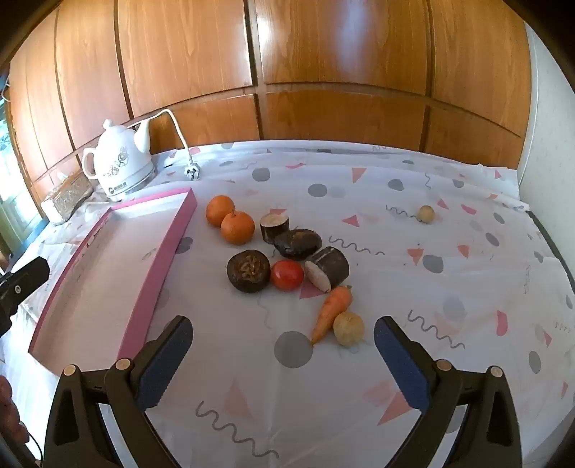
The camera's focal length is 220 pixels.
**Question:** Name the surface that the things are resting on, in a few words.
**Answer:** A table with a patterned white cloth

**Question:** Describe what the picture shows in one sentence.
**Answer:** Black robot grippers reach over a patterned white surface holding a group of small fruit- and vegetable-like objects, with a pink-rimmed tray and a white kettle to the left.

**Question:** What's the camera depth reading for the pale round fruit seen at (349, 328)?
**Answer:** I'd estimate 153 mm.

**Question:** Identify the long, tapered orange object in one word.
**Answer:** Carrot

